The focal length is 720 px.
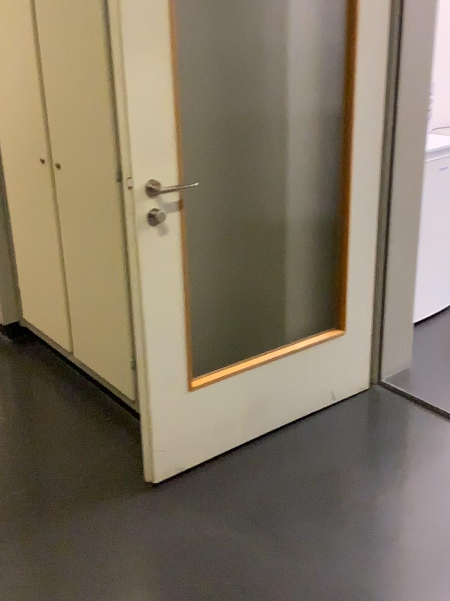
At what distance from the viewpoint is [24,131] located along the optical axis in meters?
2.87

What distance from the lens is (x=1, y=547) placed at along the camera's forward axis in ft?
7.02

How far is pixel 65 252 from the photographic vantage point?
2.83 m

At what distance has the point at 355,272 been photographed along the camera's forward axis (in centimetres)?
269

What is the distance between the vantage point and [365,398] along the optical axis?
2869 mm

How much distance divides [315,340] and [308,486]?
1.80 feet

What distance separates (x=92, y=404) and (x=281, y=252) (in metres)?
0.97

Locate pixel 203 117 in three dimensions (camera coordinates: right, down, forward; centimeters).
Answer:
(-8, -65, 250)

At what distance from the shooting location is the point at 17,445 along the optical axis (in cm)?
262

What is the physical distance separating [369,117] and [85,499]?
1589 mm

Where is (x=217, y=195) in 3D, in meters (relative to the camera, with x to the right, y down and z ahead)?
(-0.03, -0.38, 2.60)

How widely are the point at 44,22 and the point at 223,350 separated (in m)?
1.36

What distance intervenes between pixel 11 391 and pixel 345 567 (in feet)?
5.27

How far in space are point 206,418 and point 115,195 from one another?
808 millimetres

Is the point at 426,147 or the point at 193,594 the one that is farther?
the point at 426,147

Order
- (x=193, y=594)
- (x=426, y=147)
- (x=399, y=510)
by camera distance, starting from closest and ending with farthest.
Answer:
(x=193, y=594), (x=399, y=510), (x=426, y=147)

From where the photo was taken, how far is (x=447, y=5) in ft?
13.2

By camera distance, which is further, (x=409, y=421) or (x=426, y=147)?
(x=426, y=147)

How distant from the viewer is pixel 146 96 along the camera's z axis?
1956 millimetres

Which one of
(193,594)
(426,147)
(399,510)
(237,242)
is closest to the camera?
(193,594)

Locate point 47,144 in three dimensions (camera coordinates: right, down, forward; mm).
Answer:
(-668, -590, 2708)

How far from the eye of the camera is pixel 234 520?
7.26 ft

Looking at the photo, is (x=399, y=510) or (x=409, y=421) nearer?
(x=399, y=510)
